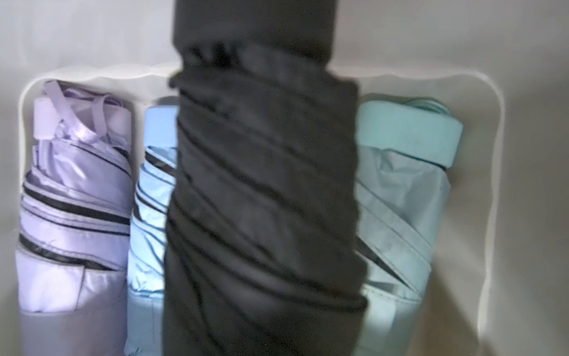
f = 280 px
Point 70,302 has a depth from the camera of 5 in.
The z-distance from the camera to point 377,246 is 6 in.
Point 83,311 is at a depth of 5 in.
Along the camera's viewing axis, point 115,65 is 6 in out.
